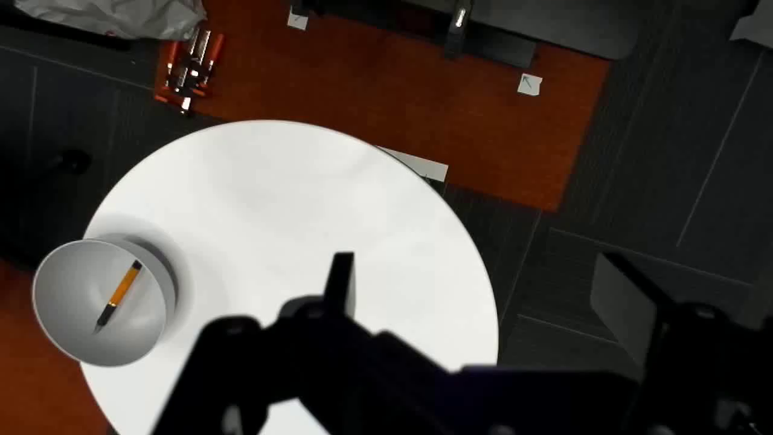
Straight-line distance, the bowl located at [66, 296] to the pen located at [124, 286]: 3.1 inches.
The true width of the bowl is 7.0 inches.
